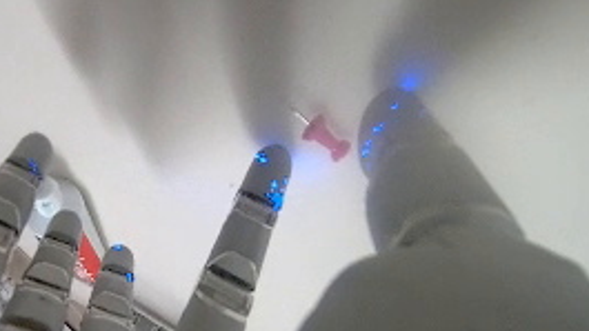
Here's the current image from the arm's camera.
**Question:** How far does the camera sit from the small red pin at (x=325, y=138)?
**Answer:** approximately 179 mm

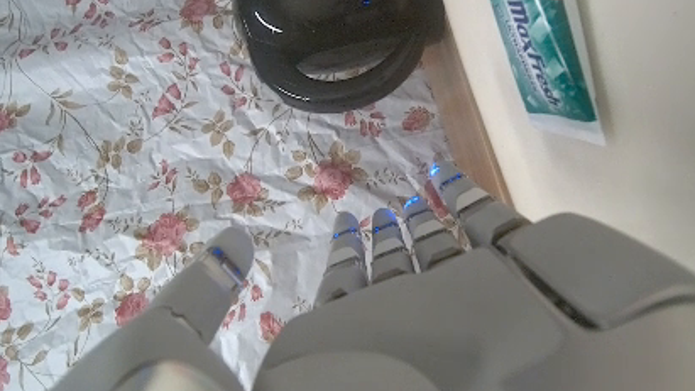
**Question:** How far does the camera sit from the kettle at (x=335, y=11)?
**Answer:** approximately 377 mm

